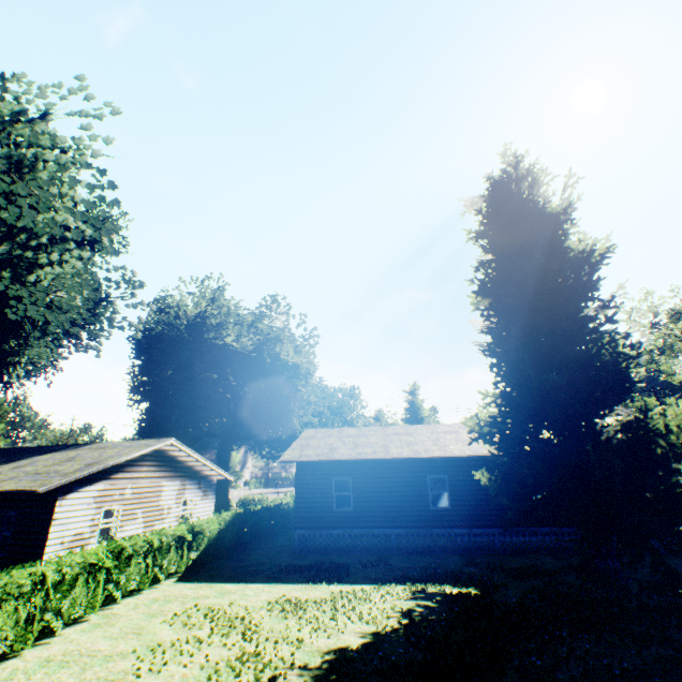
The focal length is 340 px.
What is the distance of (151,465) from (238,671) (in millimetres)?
13565

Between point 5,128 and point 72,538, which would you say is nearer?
point 5,128

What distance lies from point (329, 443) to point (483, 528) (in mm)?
9071

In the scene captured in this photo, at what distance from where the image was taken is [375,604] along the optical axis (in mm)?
10830

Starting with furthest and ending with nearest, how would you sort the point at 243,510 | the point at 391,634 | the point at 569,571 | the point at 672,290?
1. the point at 672,290
2. the point at 243,510
3. the point at 569,571
4. the point at 391,634

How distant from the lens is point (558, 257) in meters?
16.0

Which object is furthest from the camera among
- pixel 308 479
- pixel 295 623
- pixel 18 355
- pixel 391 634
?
pixel 308 479

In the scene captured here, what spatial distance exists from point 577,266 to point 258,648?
1821 centimetres

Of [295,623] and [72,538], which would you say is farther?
[72,538]

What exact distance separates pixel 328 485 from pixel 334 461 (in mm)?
1233

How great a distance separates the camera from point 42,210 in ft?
35.8

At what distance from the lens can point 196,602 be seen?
1140cm

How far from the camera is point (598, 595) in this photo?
11062 millimetres

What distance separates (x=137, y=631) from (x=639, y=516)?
52.1ft

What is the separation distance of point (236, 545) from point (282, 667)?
1427 cm

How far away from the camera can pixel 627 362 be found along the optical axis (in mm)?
12928

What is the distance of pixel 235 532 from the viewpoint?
18.8 metres

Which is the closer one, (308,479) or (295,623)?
(295,623)

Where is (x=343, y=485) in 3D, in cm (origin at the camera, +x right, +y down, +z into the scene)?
(23, 1168, 2774)

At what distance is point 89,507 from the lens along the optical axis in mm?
14910

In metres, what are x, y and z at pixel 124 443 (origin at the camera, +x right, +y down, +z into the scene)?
(-12.11, 5.76, 19.25)

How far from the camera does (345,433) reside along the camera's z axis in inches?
894

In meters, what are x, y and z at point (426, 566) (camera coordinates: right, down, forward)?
(3.60, 9.52, 14.47)
